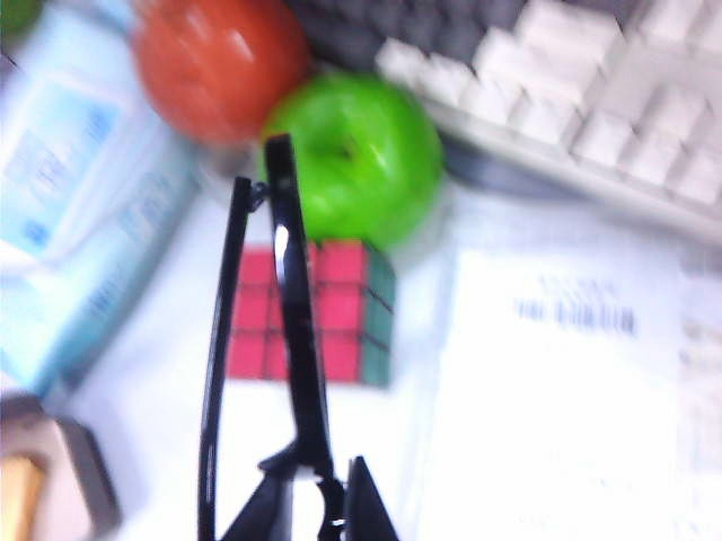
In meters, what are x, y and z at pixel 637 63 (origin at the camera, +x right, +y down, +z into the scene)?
(0.109, -0.083, 0.207)

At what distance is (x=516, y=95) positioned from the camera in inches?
8.74

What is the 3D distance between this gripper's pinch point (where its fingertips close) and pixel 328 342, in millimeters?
103

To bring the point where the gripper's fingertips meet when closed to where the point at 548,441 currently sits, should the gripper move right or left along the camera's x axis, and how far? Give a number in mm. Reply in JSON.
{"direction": "right", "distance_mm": 84}

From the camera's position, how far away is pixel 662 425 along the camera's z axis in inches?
7.96

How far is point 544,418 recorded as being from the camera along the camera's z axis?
21.5cm

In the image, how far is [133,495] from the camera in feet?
0.849

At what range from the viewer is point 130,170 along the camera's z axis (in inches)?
10.33

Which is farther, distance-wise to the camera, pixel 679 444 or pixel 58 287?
pixel 58 287

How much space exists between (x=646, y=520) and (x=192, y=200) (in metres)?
0.267

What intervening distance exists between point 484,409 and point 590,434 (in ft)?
0.139

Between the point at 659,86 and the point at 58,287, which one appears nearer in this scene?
the point at 659,86

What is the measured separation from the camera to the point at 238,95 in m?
0.214

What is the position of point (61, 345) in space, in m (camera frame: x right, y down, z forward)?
(-0.153, 0.038, 0.258)

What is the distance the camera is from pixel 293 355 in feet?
0.314

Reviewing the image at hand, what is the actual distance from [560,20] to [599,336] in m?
0.135

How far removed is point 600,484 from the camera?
8.01 inches

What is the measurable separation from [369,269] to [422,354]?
0.185ft

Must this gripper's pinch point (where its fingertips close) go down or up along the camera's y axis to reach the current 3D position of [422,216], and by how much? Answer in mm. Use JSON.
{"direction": "up", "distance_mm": 60}

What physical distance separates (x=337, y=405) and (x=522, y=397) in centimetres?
8.5

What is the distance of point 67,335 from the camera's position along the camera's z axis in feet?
0.842

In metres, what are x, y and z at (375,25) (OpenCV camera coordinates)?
(0.004, -0.116, 0.245)

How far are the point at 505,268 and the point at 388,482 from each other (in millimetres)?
110

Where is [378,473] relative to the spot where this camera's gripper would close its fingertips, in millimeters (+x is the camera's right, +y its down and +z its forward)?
(14, 55, 136)
